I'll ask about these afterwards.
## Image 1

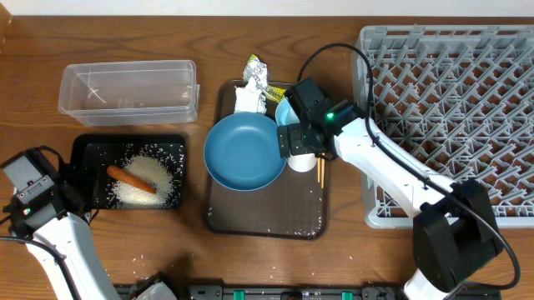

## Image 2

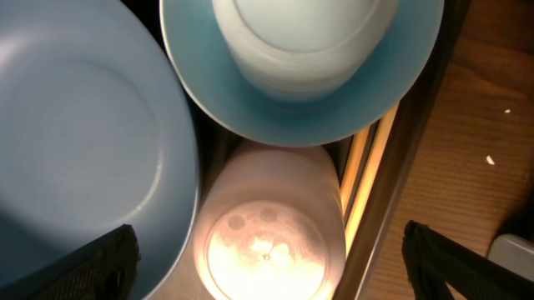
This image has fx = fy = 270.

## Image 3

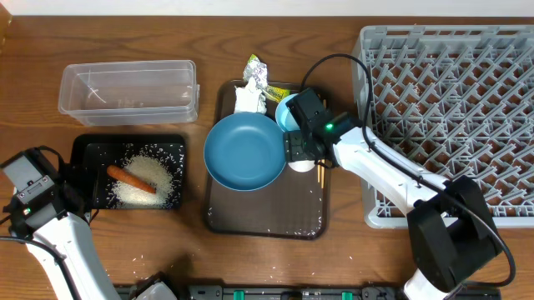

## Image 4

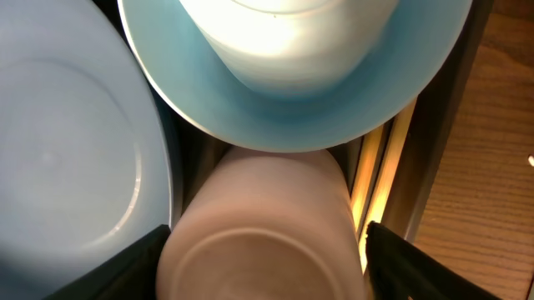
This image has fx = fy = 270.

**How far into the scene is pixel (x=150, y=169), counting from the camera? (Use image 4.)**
0.158 metres

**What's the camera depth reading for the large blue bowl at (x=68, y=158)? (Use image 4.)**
0.163 metres

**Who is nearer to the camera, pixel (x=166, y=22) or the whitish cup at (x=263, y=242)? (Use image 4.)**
the whitish cup at (x=263, y=242)

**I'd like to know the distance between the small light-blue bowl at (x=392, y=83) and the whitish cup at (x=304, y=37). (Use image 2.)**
0.060 metres

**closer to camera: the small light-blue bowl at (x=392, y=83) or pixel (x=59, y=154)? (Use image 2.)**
the small light-blue bowl at (x=392, y=83)

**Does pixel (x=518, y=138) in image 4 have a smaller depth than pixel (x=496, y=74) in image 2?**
yep

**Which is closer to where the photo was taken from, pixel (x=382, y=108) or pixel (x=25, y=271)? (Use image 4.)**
pixel (x=382, y=108)

